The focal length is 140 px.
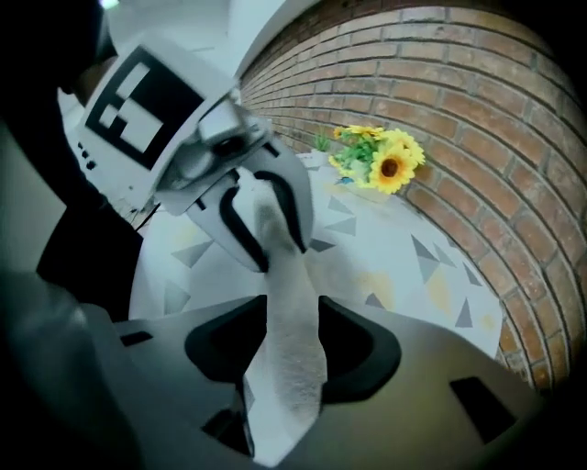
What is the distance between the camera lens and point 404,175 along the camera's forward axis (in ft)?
0.70

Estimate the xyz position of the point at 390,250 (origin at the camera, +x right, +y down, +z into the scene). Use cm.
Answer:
(15.9, 3.1, 20.6)

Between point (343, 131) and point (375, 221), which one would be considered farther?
point (343, 131)

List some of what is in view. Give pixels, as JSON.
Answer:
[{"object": "towel", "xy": [292, 321]}]

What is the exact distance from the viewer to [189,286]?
0.15m

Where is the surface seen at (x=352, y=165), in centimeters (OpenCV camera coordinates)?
(11.4, -13.2, 25.1)

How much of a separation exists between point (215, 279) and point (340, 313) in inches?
6.26

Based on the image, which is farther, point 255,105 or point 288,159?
point 255,105

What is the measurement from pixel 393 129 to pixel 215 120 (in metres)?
0.42

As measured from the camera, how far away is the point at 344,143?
1.413 ft

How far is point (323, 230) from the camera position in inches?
9.05

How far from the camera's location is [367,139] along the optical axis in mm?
242

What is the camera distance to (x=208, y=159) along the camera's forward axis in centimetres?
7.2

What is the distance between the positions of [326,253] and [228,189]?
152 millimetres

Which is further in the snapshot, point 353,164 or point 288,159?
point 353,164

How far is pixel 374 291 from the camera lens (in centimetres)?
15.8

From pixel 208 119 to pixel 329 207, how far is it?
0.826ft

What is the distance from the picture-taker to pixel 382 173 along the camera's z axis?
8.76 inches
